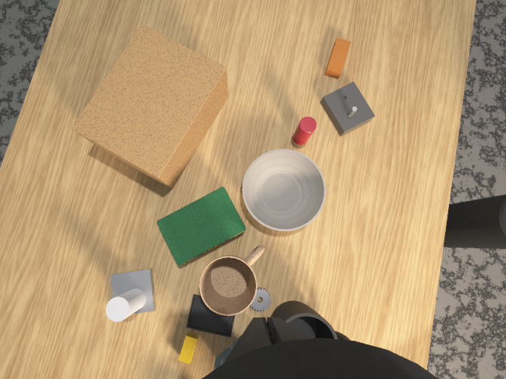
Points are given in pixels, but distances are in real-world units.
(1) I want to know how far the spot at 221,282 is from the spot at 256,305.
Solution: approximately 2.5 inches
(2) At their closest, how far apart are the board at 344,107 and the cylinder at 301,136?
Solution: approximately 1.9 inches
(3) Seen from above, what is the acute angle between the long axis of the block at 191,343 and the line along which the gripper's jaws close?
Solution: approximately 73°
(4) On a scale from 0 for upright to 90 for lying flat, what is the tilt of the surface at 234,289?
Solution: approximately 90°
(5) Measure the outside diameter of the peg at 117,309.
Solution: approximately 1.2 inches
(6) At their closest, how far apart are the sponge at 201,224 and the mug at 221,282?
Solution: approximately 0.7 inches
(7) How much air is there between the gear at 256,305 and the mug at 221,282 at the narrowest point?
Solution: approximately 0.2 inches
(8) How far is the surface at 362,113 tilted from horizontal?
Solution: approximately 0°
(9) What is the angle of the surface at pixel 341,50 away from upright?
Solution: approximately 90°
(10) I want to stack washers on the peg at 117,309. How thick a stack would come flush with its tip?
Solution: approximately 2.6 inches
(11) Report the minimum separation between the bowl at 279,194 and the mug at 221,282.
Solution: approximately 1.1 inches
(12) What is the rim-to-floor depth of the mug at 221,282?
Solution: approximately 3.3 inches
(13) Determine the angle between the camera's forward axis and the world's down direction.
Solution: approximately 11°
